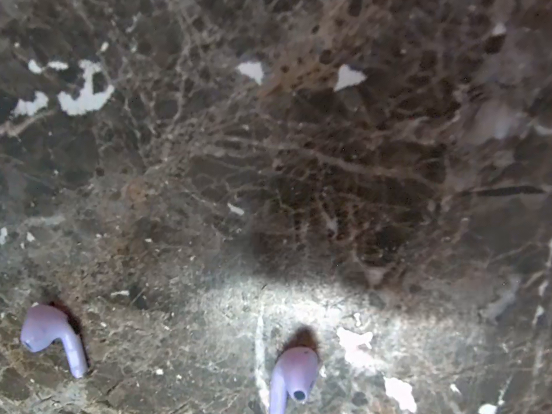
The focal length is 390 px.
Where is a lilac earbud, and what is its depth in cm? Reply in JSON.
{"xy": [45, 327], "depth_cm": 15.1}
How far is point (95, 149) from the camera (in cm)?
13.6
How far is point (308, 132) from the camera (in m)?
0.119
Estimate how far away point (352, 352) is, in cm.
13.8
